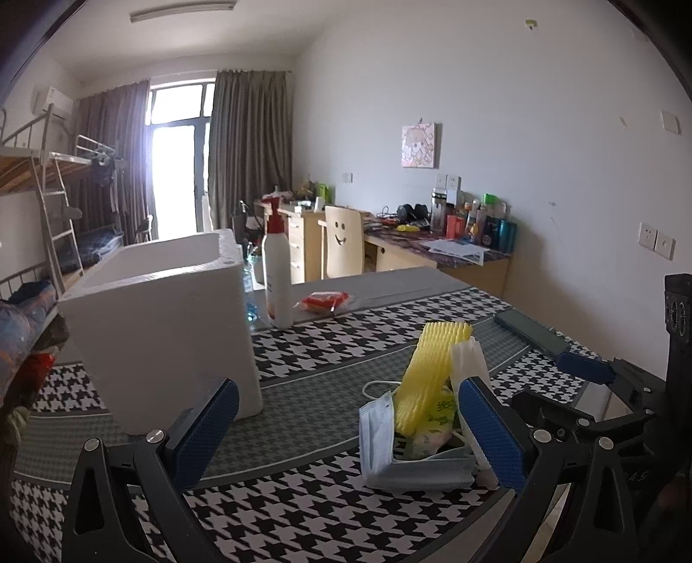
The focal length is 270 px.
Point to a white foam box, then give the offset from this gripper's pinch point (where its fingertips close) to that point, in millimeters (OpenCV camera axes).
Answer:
[169, 329], offset (-138, -13, 42)

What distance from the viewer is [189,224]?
318.7 centimetres

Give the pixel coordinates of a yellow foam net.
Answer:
(426, 373)

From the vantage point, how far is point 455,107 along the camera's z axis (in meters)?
1.124

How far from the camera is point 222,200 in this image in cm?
317.0

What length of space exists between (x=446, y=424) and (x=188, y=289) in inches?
9.21

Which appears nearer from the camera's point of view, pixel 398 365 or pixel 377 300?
pixel 398 365

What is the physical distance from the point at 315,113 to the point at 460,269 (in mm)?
2788

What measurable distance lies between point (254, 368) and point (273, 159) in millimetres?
3851

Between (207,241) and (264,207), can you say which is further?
(264,207)

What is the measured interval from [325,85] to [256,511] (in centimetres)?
329.6

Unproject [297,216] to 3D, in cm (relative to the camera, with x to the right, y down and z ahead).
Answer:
(-37.5, -63.3, 188.0)

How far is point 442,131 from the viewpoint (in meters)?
1.259

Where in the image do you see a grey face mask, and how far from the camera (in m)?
[381, 438], 0.197 m

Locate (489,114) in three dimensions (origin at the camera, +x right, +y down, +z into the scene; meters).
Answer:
(0.723, -0.955, 0.964)

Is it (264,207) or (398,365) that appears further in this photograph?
(264,207)

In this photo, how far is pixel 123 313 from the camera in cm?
14.8

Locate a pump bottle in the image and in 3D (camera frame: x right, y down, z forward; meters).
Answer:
(277, 269), at (-0.101, -0.047, 0.372)

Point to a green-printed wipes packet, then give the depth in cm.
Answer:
(437, 418), 20.6 cm

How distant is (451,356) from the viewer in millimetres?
206

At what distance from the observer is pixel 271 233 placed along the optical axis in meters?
0.363

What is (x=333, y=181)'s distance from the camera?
2.502m
